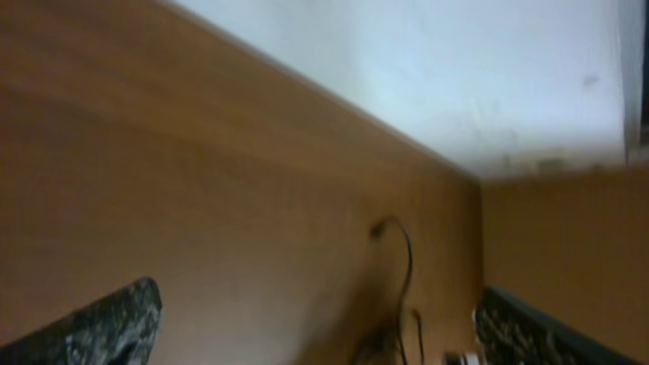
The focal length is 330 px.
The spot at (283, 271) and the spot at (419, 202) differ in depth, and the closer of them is the spot at (283, 271).
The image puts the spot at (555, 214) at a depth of 95.6 centimeters.
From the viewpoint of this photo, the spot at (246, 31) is 41.1 centimeters away.
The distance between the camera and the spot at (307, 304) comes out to 47.2 centimeters.
